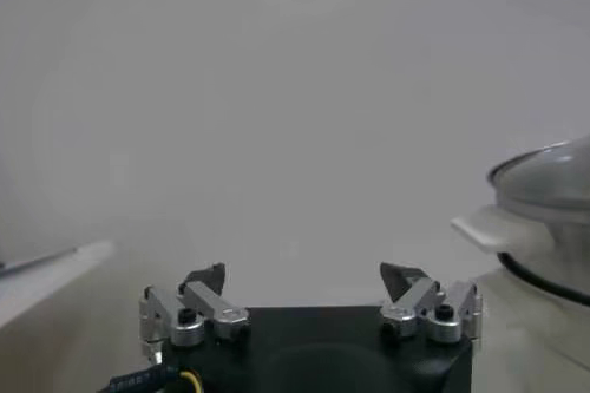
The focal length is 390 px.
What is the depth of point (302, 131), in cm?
61.5
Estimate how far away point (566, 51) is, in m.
0.569
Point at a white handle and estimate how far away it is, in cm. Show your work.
Position in the image: (500, 231)
Edges: (456, 229), (546, 229)
Span in the image = 546 - 456 = 90 px
True span: about 6.8 cm
Depth = focal length * true span / span in the image = 390 * 6.8 / 90 = 29.5 cm
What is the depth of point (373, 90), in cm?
60.0
